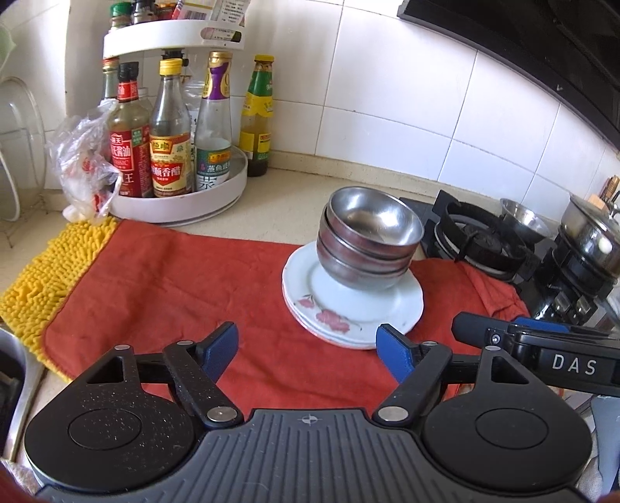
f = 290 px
Given the point at (x=248, y=398) and the point at (x=401, y=306), return the one farther from the camera. Tell me briefly.
The point at (x=401, y=306), I'd say.
Which sits in front relative to the camera, the point at (x=331, y=355) or the point at (x=337, y=152)? Tell me briefly.
Going with the point at (x=331, y=355).
camera to the point at (x=369, y=286) distance pls
Tell me briefly.
Depth: 31.4 cm.
How far away does the point at (x=109, y=90) sit from the point where this was shot? Answer in a sentence.
I'd estimate 31.3 cm.
Measure the point at (x=248, y=398) to the point at (x=473, y=226), straight line. Answer in a sentence.
They're about 53.8 cm apart.
How far away from the viewer does the point at (x=473, y=226) sit? Tell me briefly.
53.8 cm or so.
